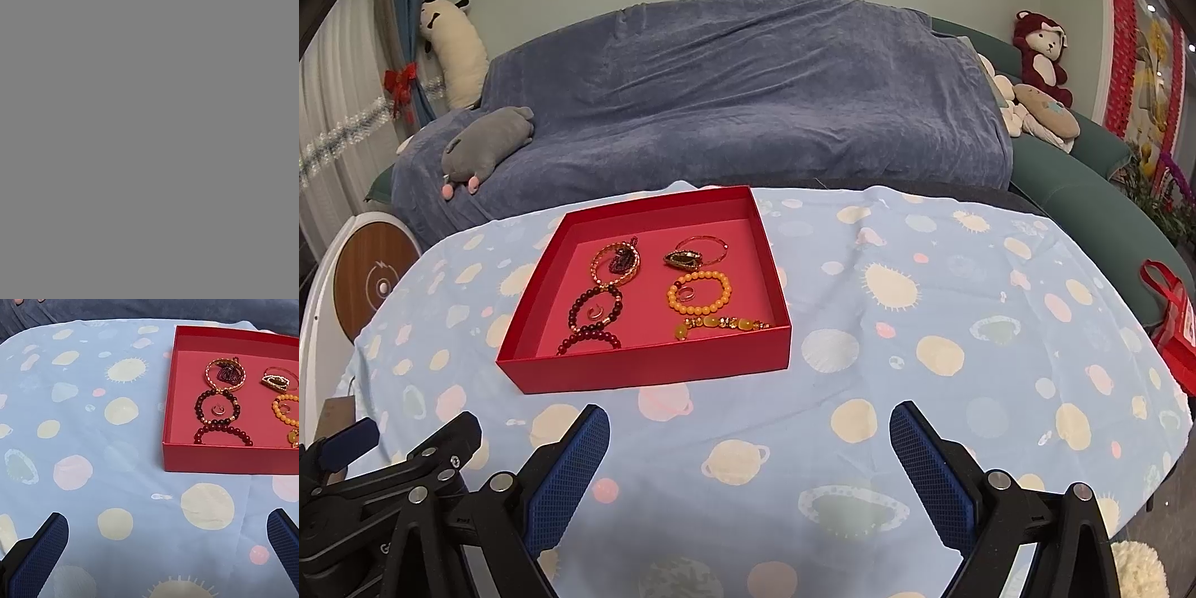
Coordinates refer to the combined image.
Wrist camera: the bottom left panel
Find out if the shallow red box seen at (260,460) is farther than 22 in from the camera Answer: No.
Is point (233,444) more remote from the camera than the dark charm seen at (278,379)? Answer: No.
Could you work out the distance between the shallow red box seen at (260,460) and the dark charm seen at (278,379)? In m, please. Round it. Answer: 0.16 m.
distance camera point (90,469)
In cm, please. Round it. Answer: 27 cm.
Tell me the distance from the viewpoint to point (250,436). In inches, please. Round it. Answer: 11 in.
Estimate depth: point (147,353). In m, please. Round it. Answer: 0.40 m.
